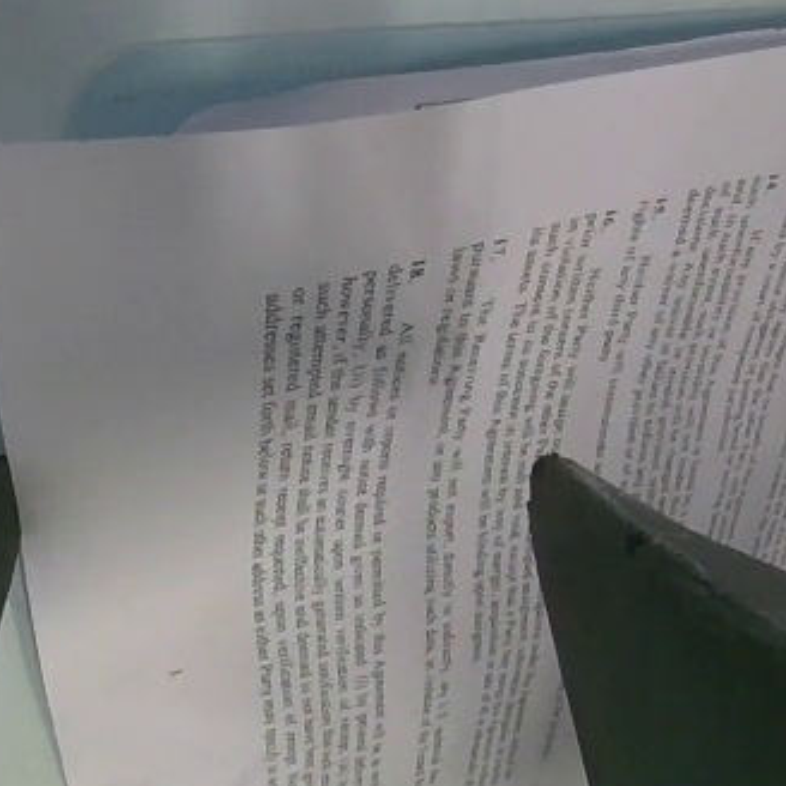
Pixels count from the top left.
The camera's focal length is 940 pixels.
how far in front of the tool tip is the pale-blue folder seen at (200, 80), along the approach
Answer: 3.4 centimetres
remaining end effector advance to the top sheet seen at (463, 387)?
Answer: 2.9 centimetres
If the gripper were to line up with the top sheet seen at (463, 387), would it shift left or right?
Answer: Right
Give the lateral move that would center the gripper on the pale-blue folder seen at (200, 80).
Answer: Left: 0.9 centimetres
